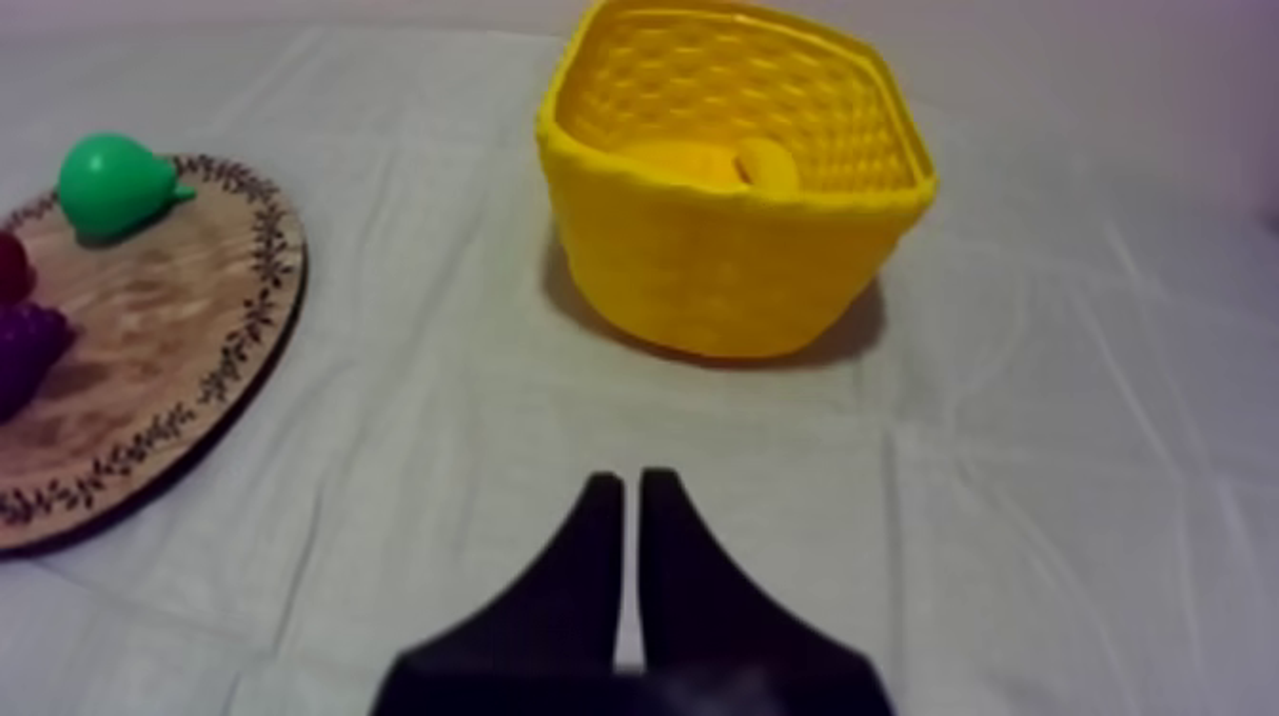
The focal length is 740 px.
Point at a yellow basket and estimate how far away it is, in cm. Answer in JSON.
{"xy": [739, 155], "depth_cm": 48.1}
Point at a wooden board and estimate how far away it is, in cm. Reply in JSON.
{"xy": [179, 299], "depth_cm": 33.9}
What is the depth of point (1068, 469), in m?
0.345
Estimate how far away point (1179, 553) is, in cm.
31.6
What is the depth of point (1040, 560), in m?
0.305
